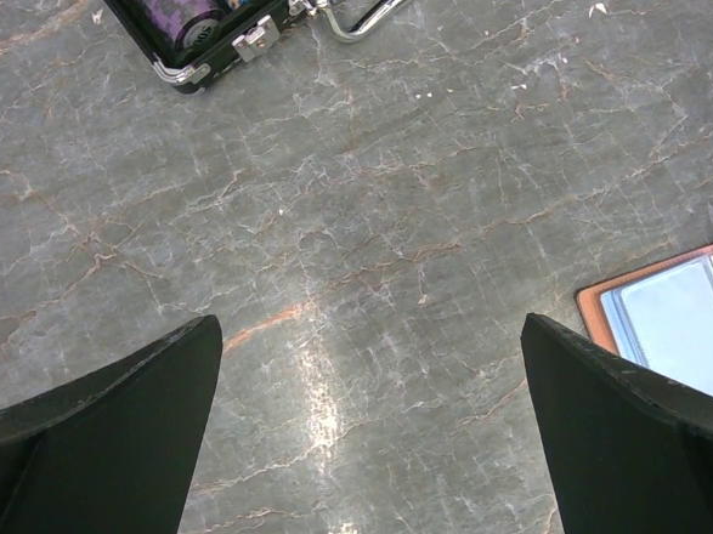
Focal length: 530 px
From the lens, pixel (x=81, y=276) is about 0.349 metres away.
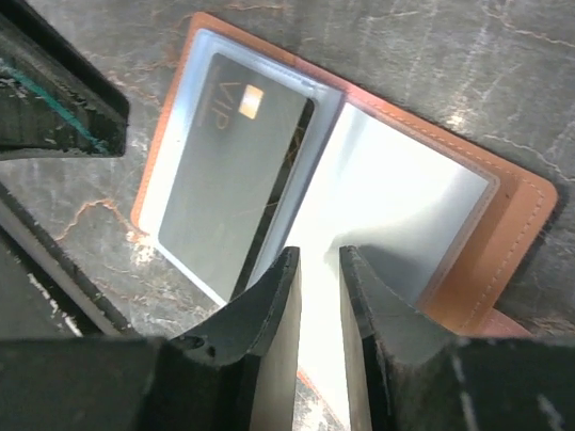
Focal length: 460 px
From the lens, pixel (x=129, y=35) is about 0.231 metres away.
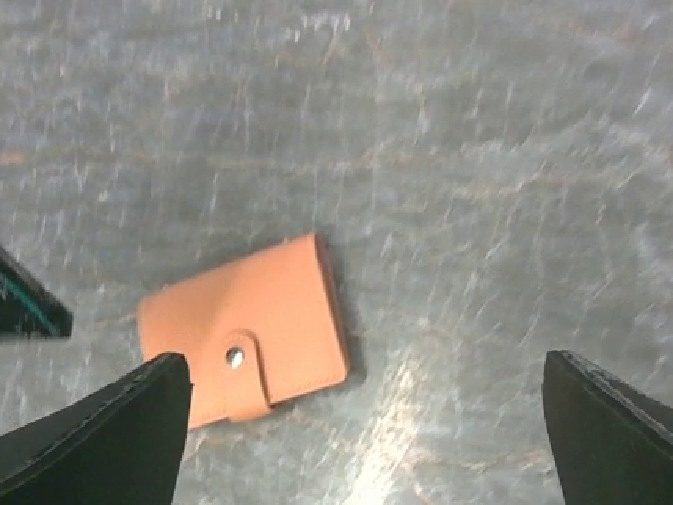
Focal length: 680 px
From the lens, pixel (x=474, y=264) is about 0.317 metres away.
